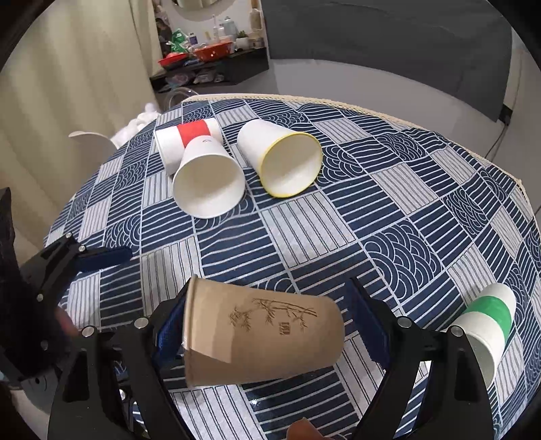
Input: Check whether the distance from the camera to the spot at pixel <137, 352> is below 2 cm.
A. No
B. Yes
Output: A. No
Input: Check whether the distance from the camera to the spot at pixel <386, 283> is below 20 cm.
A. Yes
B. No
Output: A. Yes
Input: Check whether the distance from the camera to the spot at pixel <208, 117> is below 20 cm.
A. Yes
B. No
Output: B. No
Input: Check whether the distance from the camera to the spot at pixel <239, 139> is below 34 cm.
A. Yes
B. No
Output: A. Yes
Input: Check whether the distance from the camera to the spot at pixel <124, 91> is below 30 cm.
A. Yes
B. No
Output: B. No
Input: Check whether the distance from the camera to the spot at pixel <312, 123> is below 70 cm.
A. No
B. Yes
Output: B. Yes
